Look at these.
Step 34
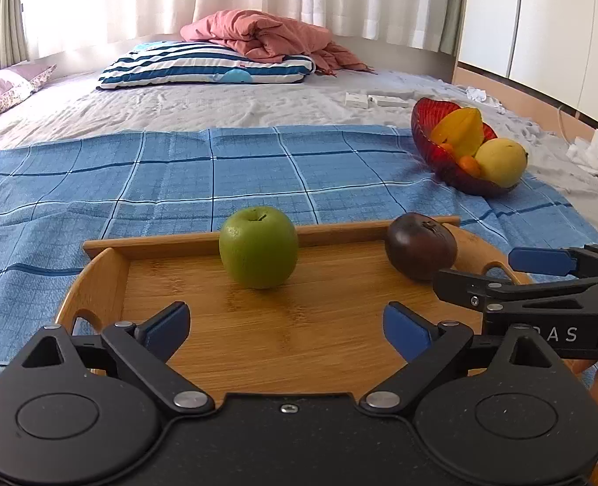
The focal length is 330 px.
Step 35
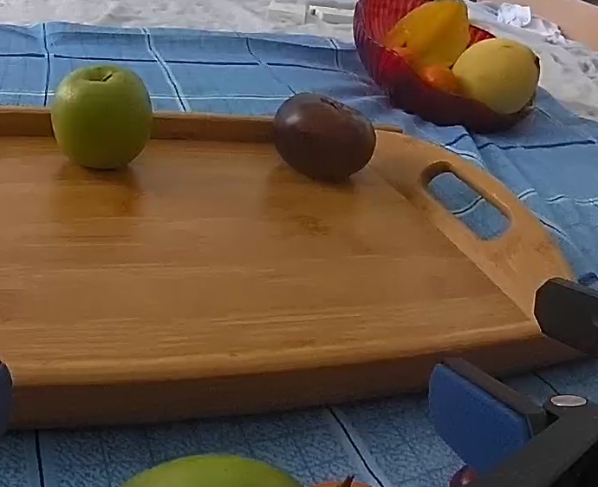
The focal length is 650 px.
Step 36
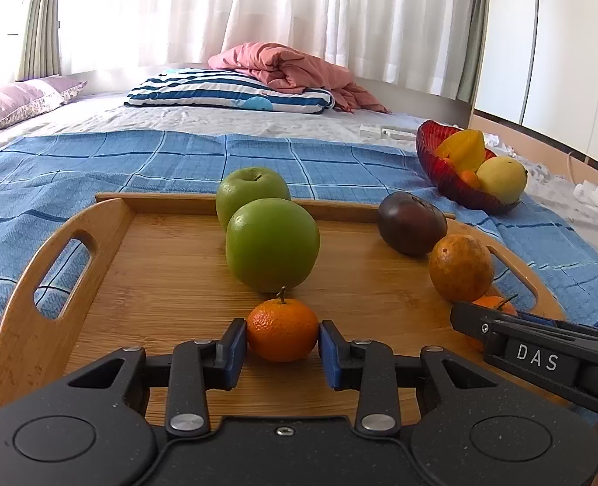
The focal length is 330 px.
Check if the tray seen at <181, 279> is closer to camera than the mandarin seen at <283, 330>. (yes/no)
no
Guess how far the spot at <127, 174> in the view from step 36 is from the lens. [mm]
The spot at <127, 174> in the view from step 36 sits about 346 millimeters away.
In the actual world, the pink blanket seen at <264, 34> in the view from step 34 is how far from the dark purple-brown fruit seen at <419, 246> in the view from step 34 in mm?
Around 909 millimeters, point to point.
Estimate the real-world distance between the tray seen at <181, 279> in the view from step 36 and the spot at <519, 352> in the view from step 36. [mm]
Roughly 199 millimeters.
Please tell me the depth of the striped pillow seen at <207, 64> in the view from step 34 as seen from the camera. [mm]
Close to 858 millimeters.
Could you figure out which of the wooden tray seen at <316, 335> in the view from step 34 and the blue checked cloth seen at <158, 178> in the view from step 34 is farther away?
I think the blue checked cloth.
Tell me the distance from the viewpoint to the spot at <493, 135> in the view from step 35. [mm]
Depth: 619 millimeters.
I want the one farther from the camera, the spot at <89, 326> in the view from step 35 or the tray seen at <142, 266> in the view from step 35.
The tray seen at <142, 266> in the view from step 35 is the more distant one.
